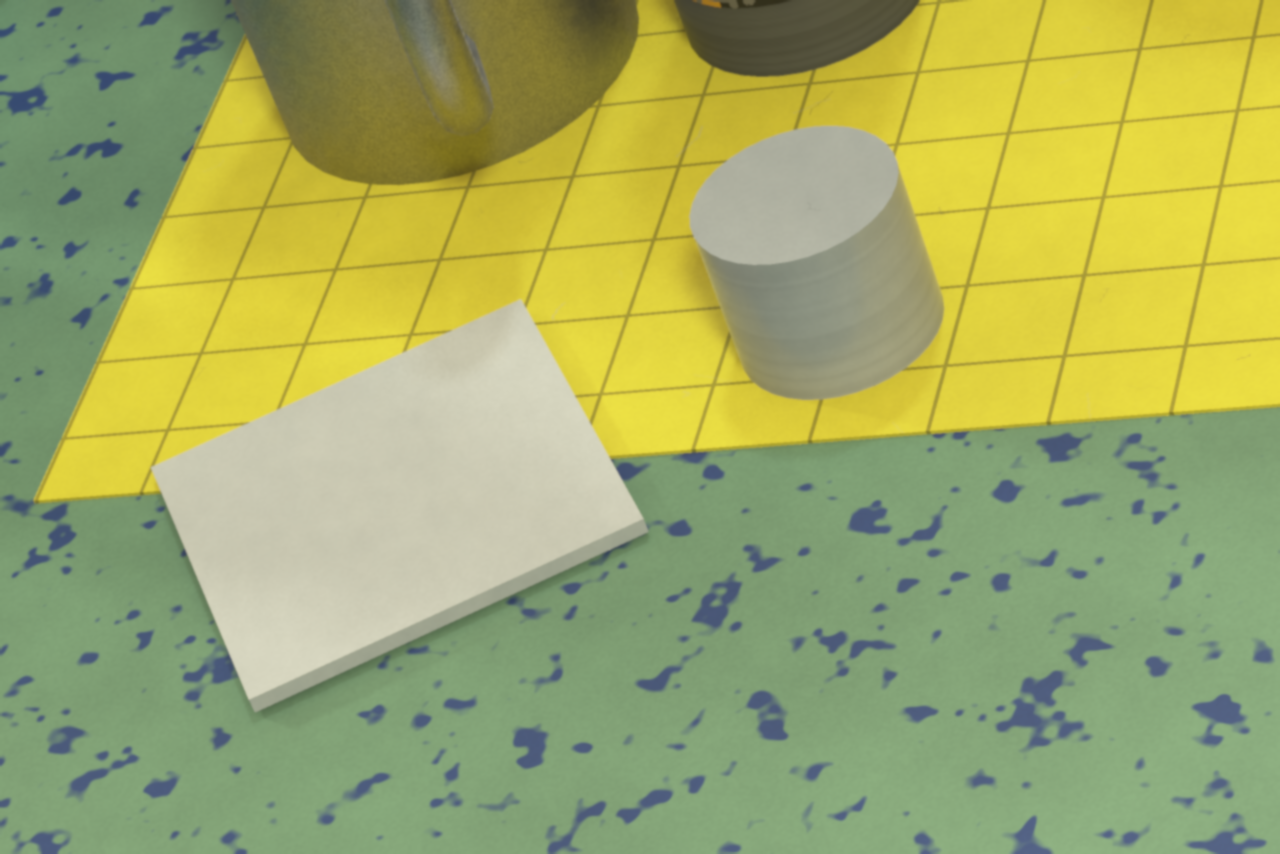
1. What's the spatial distance between the tile at x=394, y=504 and pixel x=1082, y=668?
A. 0.038 m B. 0.128 m C. 0.070 m D. 0.021 m
B
2. Give an estimate of the distance between the cylinder at x=818, y=262 and pixel x=835, y=54.
A. 0.061 m B. 0.094 m
B
3. Say the depth of pixel x=1082, y=668.
A. 0.388 m B. 1.378 m C. 0.731 m
C
4. Does the tile at x=394, y=504 lie beyond 0.46 m of the camera?
A. No B. Yes
B
5. Which one is closer to the lens, pixel x=835, y=54 or pixel x=767, y=787, in this image?
A. pixel x=767, y=787 B. pixel x=835, y=54
A
